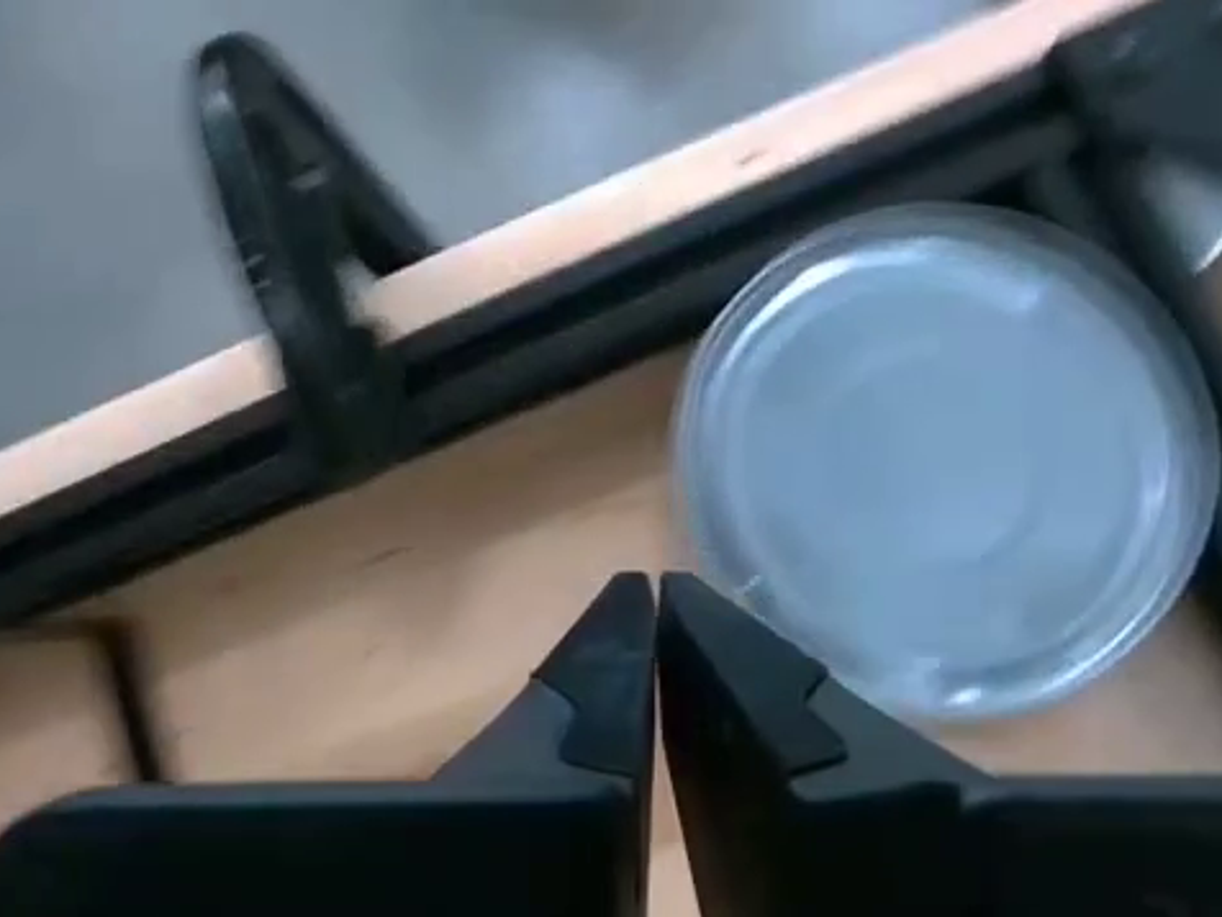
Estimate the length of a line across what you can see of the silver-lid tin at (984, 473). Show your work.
Physical span ~ 9.4 cm
Edges: (741, 293), (1168, 610)
Apparent span = sqrt((1168 - 741)**2 + (610 - 293)**2) = 532 px
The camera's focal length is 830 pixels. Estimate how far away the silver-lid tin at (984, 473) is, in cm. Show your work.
Distance from the camera = focal length * physical span / apparent span = 830 * 9.4 / 532 = 14.7 cm
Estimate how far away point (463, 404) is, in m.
0.18
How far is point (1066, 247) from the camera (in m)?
0.16
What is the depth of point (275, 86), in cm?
17.5
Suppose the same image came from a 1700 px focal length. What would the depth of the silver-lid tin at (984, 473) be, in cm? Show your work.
Distance from the camera = focal length * physical span / apparent span = 1700 * 9.4 / 532 = 30.0 cm
